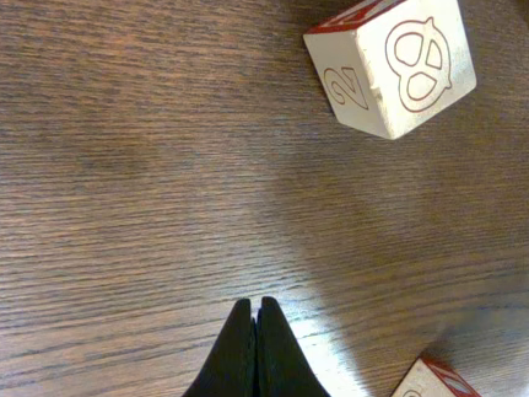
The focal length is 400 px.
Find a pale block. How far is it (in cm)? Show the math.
Pixel: (388, 49)
Edges: (327, 92), (464, 33)
Size in pixels = √((464 - 327)² + (92 - 33)²) = 149 px
Real size ≈ 3.9 cm
Depth = focal length · real size / size in pixels = 400 · 3.9 / 149 = 10.5 cm
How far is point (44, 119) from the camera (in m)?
0.105
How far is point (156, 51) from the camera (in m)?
0.108
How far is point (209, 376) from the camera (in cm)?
6.1
